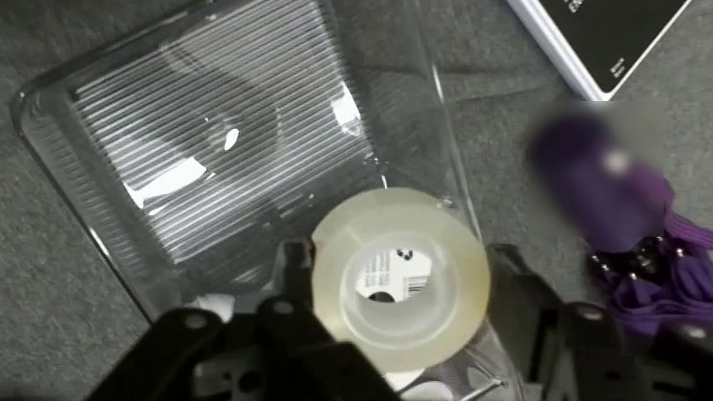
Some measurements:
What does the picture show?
A black gripper is at a roll of clear tape over a clear plastic container with a ribbed base, with a purple folded item and a black and white object nearby on a grey surface.

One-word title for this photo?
Tape

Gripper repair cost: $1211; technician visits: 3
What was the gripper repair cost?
The gripper repair cost was $1211.

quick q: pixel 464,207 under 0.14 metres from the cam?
no

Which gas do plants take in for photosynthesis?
Plants take in carbon dioxide for photosynthesis.

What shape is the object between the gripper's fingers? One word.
Round

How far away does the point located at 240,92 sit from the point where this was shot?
That's 0.231 metres.

